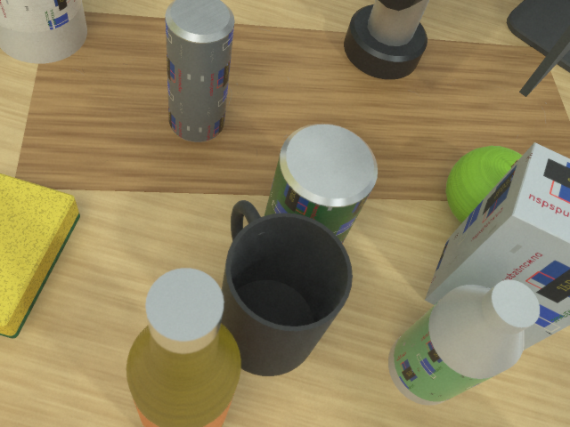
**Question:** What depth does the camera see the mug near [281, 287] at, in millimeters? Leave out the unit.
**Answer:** 475

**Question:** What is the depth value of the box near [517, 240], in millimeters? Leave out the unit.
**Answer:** 379

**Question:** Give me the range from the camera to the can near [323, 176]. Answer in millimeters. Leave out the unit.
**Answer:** 407

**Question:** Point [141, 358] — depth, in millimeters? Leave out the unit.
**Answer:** 274

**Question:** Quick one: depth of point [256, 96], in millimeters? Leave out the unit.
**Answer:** 577

